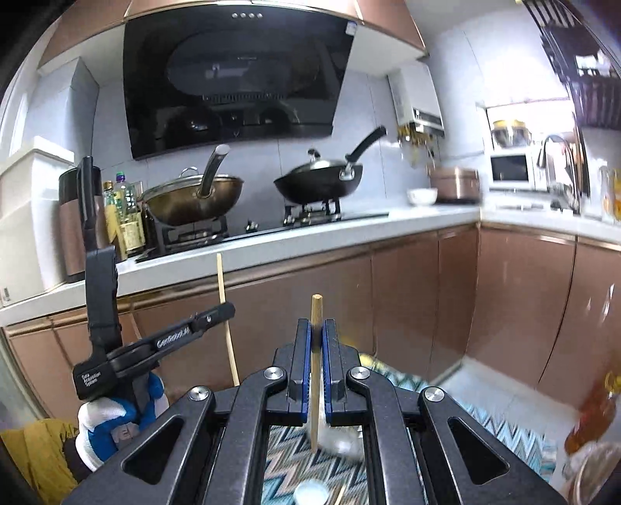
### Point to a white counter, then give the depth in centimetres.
(349,225), 54 cm

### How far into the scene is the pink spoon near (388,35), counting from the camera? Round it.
Not in frame.

